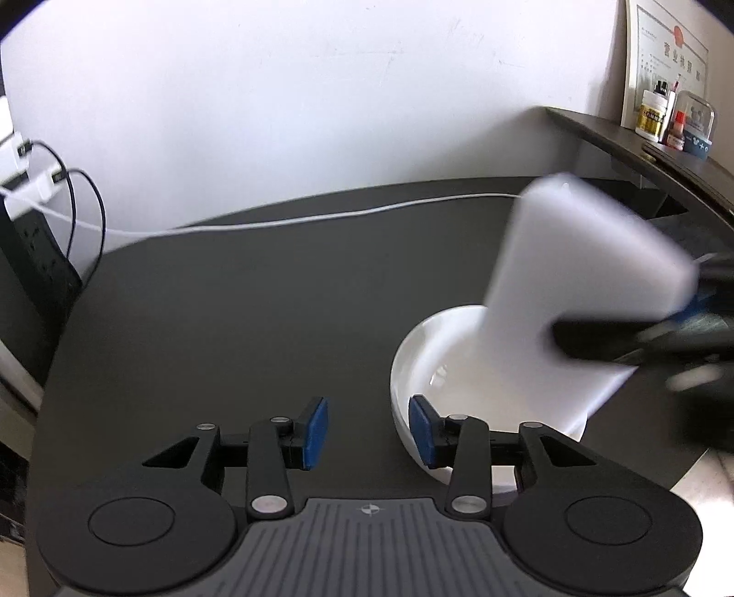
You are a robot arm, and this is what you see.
Next: the white sponge block at [583, 285] or the spot at [317, 151], which is closer to the camera? Answer in a sentence.
The white sponge block at [583, 285] is nearer.
Checking: how far is the dark table at [230, 322] from my camera right now? Answer in a sentence.
Its depth is about 30.7 cm.
What's the depth of the spot at [639, 181] in this frame? Answer in a sentence.
I'd say 38.2 cm.
Camera-to-dark shelf at [620, 138] range? Answer in a sentence.
That's 37.1 cm.
Report the point-to-point distance between the dark table at [230, 322] and the white sponge block at [583, 285]. Tell me briefly.
roughly 29.0 cm
What depth would a depth sensor at the camera report for the spot at [506, 510]? Tell me briefly.
Roughly 5.4 cm from the viewpoint.
